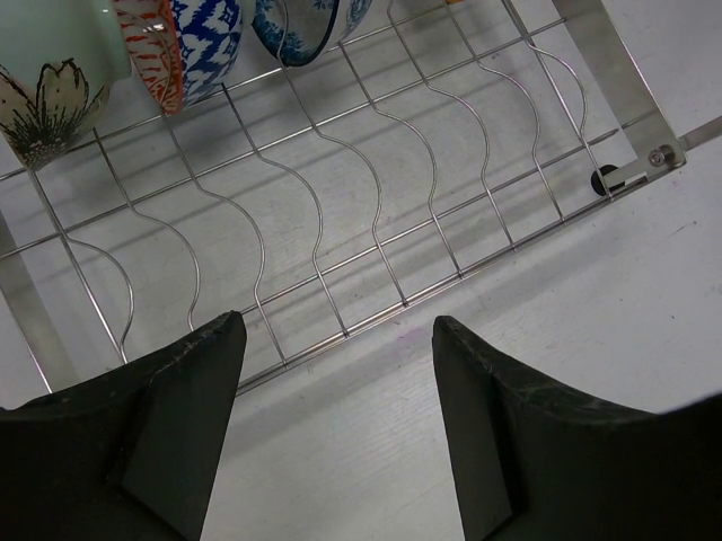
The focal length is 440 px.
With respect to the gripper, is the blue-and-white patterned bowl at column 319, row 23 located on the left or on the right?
Left
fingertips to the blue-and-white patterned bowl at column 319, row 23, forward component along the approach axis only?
173 millimetres
